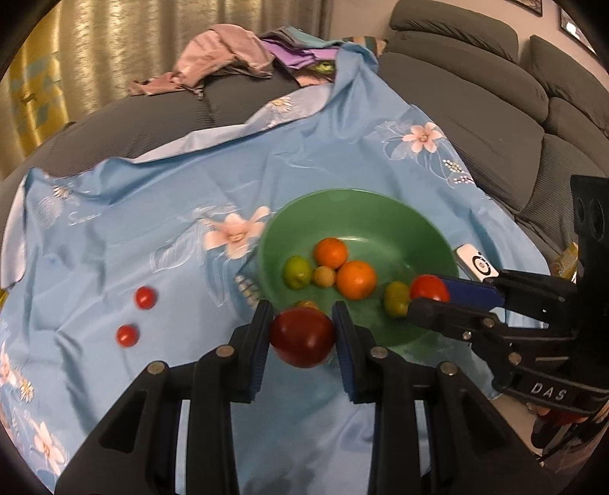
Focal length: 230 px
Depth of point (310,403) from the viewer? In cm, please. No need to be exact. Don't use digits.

seventeen centimetres

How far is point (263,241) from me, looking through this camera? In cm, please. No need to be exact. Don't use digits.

twenty-two centimetres

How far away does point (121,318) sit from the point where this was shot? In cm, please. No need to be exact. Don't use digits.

twenty-two centimetres

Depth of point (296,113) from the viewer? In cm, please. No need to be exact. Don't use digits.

fifty-two centimetres

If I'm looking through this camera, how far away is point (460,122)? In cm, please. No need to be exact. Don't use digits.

fifty centimetres

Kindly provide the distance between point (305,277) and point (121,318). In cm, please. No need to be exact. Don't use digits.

twenty-five centimetres

